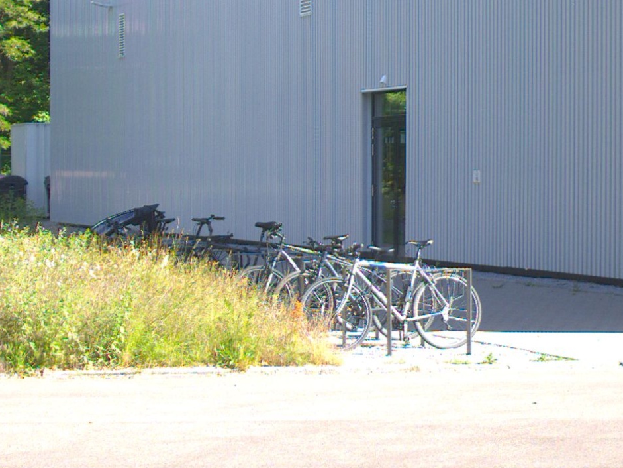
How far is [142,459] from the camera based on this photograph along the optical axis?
1165cm

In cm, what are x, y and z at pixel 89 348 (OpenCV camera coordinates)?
(-176, 90, 1791)

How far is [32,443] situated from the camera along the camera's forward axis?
12.2 m

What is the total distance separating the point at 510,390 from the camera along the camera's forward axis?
16.2m

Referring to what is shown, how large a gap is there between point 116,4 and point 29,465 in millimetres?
51415

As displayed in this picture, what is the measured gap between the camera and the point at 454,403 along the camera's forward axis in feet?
48.5

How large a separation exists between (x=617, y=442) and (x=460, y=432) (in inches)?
36.5

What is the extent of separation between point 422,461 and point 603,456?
99 cm

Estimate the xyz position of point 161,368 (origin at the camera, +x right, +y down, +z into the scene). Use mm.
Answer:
(-1175, 1047, 17740)

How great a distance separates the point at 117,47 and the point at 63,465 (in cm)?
5119

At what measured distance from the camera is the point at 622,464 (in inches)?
458

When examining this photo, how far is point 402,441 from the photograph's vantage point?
12.5 metres

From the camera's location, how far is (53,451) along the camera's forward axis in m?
12.1

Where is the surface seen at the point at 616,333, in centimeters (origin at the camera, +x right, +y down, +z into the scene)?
(299, 97, 2227)

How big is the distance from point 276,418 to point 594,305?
1359 cm

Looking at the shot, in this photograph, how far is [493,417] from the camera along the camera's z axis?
13728 mm

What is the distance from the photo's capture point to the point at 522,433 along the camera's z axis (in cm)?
1289
